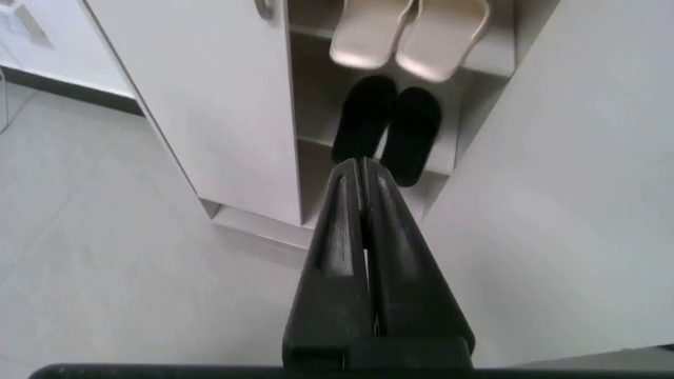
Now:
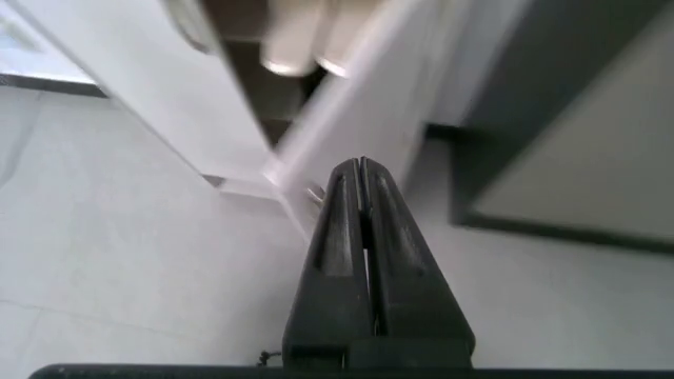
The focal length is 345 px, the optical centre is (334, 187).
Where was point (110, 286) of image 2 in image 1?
[56, 316]
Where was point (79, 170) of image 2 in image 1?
[55, 177]
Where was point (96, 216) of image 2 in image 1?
[62, 230]
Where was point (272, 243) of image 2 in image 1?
[265, 284]
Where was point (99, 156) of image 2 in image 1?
[82, 165]
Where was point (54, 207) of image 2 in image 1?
[13, 215]
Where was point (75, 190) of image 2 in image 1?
[44, 198]
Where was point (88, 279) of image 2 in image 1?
[31, 304]
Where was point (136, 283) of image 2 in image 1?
[91, 315]
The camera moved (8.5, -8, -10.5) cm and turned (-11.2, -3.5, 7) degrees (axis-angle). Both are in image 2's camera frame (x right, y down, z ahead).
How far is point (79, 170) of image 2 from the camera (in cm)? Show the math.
In image 1: (55, 177)
Lens distortion: small
Corrected for the turn = (55, 177) rotated by (11.2, 3.5, -7) degrees = (81, 143)
Shift in y = 143 − 170 = -27 px
Pixels from centre = 143 − 187 = -44 px
Depth = (focal length × move down − pixels from centre × move ahead) / shift = (345 × (-8) − (-44) × (-10.5)) / (-27) = (-2760 − 462) / (-27) = -3222 / (-27) = 119.3 cm
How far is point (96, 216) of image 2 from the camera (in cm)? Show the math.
In image 1: (62, 230)
Lens distortion: small
Corrected for the turn = (62, 230) rotated by (11.2, 3.5, -7) degrees = (101, 192)
Shift in y = 192 − 216 = -24 px
Pixels from centre = 192 − 187 = 5 px
Depth = (focal length × move down − pixels from centre × move ahead) / shift = (345 × (-8) − 5 × (-10.5)) / (-24) = (-2760 − (-52.5)) / (-24) = -2707.5 / (-24) = 112.8 cm
